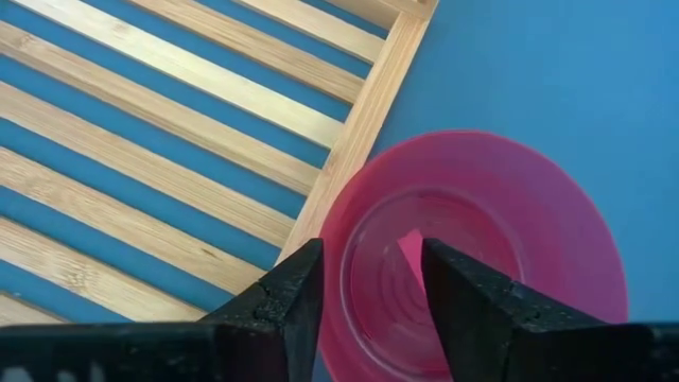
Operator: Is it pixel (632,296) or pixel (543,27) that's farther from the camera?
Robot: pixel (543,27)
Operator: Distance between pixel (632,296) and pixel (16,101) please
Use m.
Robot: approx. 0.33 m
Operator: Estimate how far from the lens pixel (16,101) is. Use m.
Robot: approx. 0.17 m
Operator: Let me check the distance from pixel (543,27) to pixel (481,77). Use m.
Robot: approx. 0.06 m
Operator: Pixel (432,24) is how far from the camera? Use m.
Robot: approx. 0.20 m
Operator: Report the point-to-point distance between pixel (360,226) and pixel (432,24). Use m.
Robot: approx. 0.13 m
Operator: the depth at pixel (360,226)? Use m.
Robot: approx. 0.15 m
